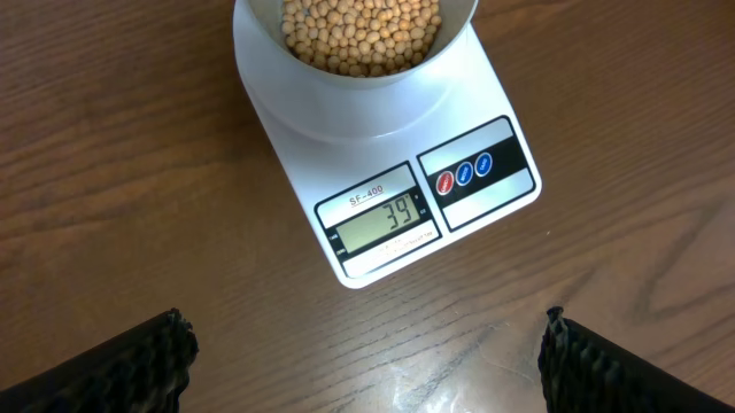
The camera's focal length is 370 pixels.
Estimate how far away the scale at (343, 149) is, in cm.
24.2
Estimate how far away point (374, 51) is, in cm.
21.0
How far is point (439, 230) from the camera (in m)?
0.245
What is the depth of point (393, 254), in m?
0.242
